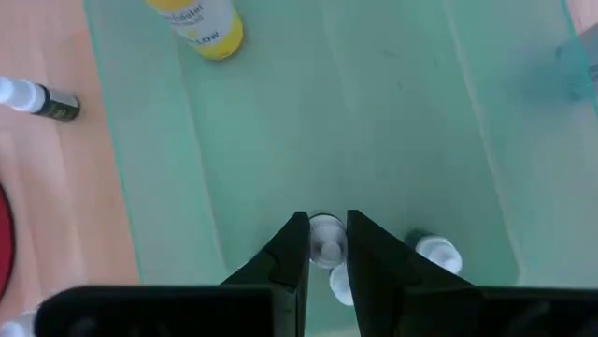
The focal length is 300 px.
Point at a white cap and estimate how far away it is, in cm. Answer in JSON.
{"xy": [21, 93], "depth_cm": 16.7}
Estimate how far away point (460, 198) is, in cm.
17.4
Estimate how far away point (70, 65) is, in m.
0.204
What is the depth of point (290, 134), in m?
0.186
